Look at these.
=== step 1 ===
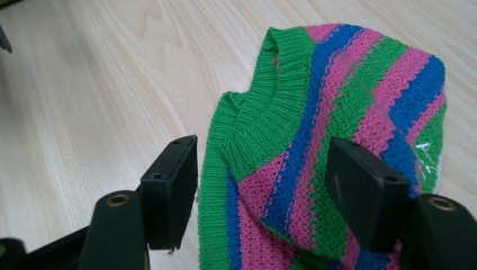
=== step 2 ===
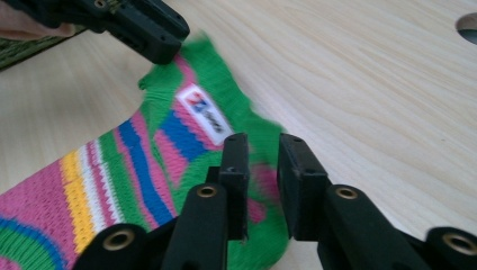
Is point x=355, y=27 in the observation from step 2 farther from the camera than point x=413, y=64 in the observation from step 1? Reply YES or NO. YES
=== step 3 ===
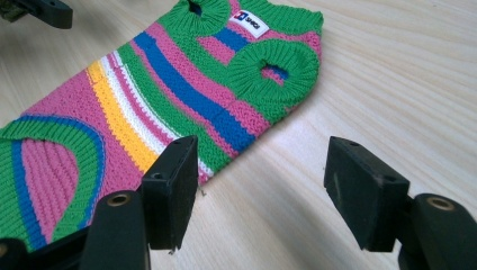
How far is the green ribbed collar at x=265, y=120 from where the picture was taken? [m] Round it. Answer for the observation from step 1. Roughly 0.14 m
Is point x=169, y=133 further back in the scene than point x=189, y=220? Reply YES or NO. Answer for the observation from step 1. YES
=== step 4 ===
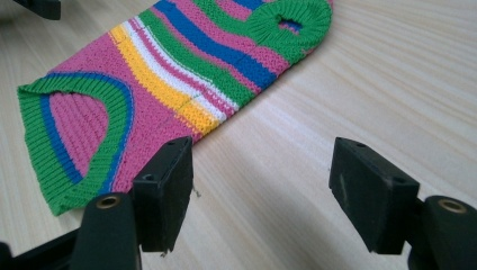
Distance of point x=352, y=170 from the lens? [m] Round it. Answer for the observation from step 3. Roughly 0.08 m
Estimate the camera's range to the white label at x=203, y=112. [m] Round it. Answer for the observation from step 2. Roughly 0.16 m
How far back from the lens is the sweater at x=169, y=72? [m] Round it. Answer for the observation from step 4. Roughly 0.19 m
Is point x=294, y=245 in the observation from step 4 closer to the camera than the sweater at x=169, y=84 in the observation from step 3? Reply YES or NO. YES
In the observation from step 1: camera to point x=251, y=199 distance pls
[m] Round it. Roughly 0.13 m
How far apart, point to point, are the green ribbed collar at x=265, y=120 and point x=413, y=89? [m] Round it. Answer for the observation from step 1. Roughly 0.08 m
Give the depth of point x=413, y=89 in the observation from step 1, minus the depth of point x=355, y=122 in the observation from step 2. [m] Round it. -0.05 m
